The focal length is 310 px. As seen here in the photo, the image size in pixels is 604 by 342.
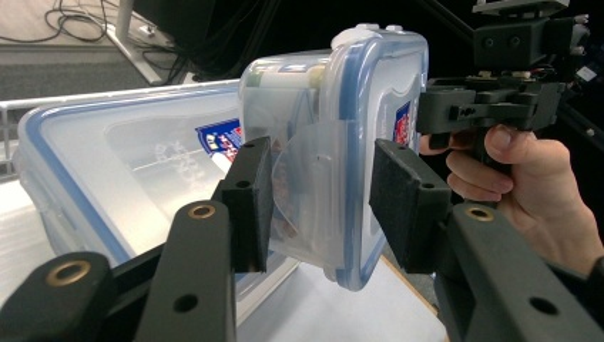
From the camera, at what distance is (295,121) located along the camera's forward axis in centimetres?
12.3

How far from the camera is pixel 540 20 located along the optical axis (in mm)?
213

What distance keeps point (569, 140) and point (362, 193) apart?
124.2 centimetres

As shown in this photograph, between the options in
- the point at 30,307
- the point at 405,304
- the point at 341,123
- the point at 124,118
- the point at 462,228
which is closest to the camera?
the point at 30,307

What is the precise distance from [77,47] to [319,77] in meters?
1.86

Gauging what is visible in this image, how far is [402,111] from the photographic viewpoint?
0.16 metres

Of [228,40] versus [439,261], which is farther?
[228,40]

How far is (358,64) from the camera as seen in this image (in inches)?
4.11

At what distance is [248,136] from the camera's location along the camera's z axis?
0.476 ft

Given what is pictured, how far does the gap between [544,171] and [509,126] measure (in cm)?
4.8

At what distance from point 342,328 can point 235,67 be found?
56.75 inches

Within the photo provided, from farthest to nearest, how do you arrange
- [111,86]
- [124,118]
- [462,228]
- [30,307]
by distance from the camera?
1. [111,86]
2. [124,118]
3. [462,228]
4. [30,307]

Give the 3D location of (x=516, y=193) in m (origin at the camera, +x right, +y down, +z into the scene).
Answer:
(0.167, 0.017, 0.239)

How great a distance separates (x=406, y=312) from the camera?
0.55 metres

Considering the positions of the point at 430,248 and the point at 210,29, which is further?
the point at 210,29

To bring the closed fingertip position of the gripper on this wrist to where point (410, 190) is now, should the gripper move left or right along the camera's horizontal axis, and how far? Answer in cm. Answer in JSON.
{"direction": "right", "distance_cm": 1.9}

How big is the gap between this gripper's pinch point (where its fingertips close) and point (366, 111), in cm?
2.7

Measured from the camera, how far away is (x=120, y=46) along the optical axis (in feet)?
5.36

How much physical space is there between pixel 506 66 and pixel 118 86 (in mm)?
1641

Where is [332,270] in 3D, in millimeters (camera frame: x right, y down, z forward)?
(14, 45, 140)

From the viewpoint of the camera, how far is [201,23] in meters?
1.61

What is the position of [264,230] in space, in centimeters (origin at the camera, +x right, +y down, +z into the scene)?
(-1.1, 1.8, 9.4)

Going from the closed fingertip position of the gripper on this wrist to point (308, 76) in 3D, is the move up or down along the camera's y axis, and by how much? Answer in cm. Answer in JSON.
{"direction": "up", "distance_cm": 3.8}

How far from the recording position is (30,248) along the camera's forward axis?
0.16 m

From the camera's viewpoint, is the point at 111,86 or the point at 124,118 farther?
the point at 111,86

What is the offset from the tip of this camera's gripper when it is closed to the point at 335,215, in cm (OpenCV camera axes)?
(0.4, 1.6, 1.3)

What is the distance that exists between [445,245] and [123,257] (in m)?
0.12
